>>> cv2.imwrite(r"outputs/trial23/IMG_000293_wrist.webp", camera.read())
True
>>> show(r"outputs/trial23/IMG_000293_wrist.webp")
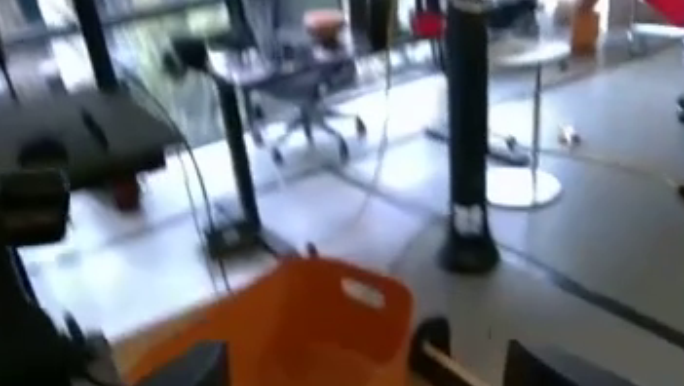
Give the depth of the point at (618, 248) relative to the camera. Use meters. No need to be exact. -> 2.5 m
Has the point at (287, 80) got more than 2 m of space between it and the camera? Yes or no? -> yes
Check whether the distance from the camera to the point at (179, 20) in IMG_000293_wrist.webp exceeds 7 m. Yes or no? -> no
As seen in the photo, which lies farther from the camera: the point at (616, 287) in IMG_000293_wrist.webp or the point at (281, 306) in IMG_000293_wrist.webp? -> the point at (616, 287) in IMG_000293_wrist.webp
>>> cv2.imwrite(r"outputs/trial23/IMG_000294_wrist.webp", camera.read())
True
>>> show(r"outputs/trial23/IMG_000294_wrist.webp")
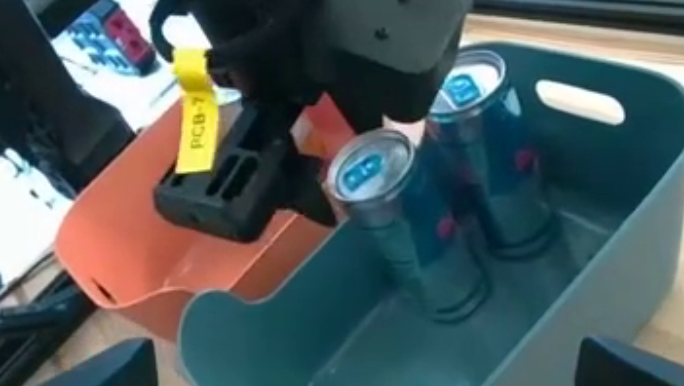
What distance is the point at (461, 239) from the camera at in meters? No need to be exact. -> 0.4 m
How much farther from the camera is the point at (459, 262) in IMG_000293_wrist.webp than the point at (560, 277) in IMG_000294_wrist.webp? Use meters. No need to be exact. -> 2.1 m
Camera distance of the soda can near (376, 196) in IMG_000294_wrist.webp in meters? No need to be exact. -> 0.3 m
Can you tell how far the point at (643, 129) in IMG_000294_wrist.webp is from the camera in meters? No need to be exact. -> 0.3 m
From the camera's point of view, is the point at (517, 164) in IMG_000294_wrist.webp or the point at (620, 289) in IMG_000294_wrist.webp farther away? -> the point at (517, 164) in IMG_000294_wrist.webp
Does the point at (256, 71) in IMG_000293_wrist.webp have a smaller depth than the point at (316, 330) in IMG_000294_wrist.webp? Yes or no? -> no
